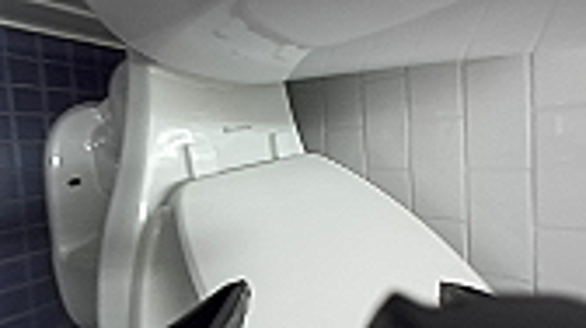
How much is the distance from the surface at (x=33, y=218) to the surface at (x=141, y=158)?
A: 0.862 meters
B: 0.409 meters
C: 0.194 meters
D: 0.092 meters
B
I want to know how far the surface at (x=165, y=99) is from the surface at (x=43, y=183).
A: 0.820 meters
B: 0.416 meters
B
What's the camera depth reading for the surface at (x=43, y=102)?
A: 0.291 meters
B: 0.584 meters
B
How big is the depth gap between the surface at (x=33, y=218) and the surface at (x=490, y=141)?
A: 0.080 meters
B: 0.119 meters
B
Please report the distance between the lens and the surface at (x=381, y=113).
A: 0.535 meters
B: 0.251 meters
C: 0.367 meters
A
depth from camera for the surface at (x=43, y=183)
A: 0.577 meters
B: 4.071 meters
C: 2.122 meters
D: 1.106 meters
A
What's the distance between the surface at (x=43, y=102) and the surface at (x=490, y=141)?
A: 0.771 meters
B: 0.202 meters
C: 0.494 meters
D: 0.316 meters
A
What's the depth of the surface at (x=165, y=99) in this frame?
A: 0.158 meters
B: 0.075 meters
C: 0.336 meters
D: 0.035 meters
C
